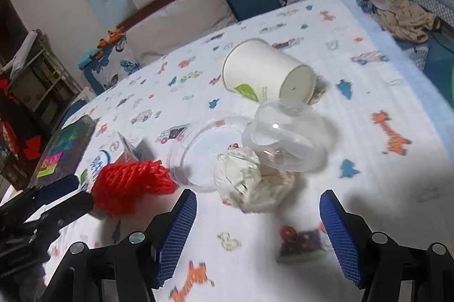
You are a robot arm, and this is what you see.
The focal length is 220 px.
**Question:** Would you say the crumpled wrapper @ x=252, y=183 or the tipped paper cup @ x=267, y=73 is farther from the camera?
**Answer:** The tipped paper cup.

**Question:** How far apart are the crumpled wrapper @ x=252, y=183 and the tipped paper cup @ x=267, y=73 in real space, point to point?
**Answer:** Around 11.2 cm.

